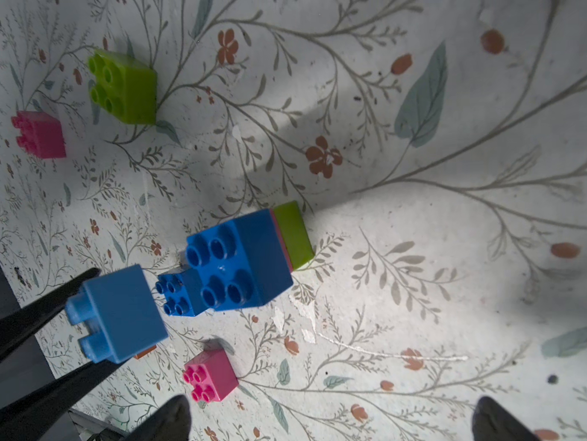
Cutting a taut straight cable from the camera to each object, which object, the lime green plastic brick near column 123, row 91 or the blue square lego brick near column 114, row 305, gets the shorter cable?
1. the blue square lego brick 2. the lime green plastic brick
1.
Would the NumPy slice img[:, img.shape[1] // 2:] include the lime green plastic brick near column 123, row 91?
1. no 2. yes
1.
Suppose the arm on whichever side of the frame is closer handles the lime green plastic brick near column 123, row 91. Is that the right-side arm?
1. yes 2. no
2.
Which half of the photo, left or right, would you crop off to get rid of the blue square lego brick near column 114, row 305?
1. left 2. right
1.
